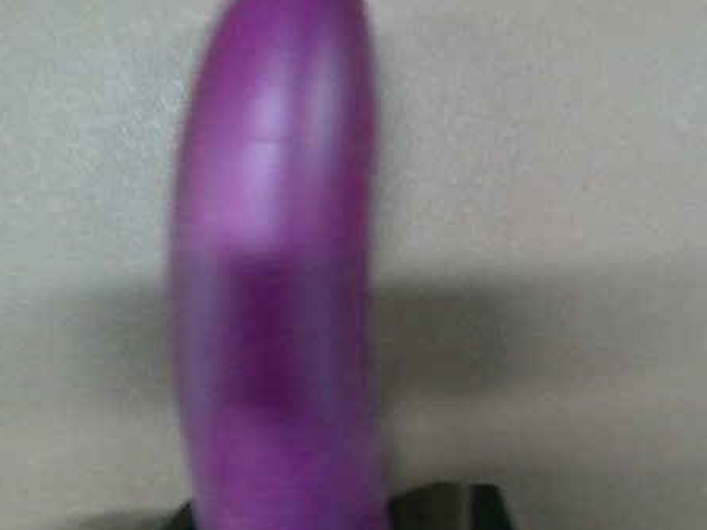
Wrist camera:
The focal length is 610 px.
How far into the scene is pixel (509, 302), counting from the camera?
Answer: 15.0 centimeters
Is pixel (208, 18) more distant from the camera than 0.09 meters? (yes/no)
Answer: yes
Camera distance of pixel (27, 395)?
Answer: 14.3 centimeters
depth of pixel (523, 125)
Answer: 14.6 centimeters
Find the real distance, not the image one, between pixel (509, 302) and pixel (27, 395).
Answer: 11.6 centimeters
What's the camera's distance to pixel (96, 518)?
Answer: 14.7 centimeters
